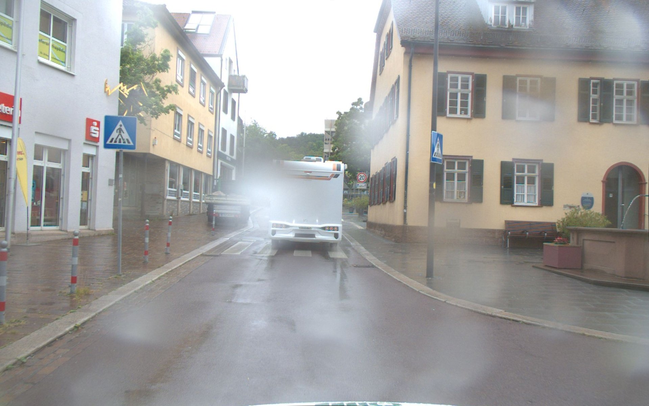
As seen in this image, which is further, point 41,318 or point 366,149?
point 366,149

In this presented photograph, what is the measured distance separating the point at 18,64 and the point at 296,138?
7576 mm

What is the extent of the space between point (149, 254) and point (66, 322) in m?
5.72

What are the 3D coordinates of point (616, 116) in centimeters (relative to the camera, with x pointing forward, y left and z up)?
(2409, -1264, 348)

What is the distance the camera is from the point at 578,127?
20.6 metres

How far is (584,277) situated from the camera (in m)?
10.9

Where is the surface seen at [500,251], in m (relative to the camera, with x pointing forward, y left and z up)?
(20.32, -6.33, -1.82)

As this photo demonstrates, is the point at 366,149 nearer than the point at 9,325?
No

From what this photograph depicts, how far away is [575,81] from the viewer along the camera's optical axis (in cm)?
2065

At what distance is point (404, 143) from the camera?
20.4 meters

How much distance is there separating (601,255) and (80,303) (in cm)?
1039

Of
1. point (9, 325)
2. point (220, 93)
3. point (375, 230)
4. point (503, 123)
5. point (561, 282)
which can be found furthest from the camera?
point (220, 93)

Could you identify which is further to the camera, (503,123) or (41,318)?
(503,123)

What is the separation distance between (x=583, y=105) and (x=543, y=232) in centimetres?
490

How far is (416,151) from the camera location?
2045 cm

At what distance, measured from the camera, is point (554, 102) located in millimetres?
20546

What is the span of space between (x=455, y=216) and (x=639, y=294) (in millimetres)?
11200

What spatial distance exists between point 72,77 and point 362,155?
77.0ft

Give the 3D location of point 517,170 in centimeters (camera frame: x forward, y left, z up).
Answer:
(2064, -710, 107)

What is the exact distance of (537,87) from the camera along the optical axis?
20783 mm

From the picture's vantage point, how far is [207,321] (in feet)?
22.5

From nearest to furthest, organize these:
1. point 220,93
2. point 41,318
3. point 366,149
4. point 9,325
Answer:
point 9,325 → point 41,318 → point 366,149 → point 220,93

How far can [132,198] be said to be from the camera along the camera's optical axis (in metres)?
30.1
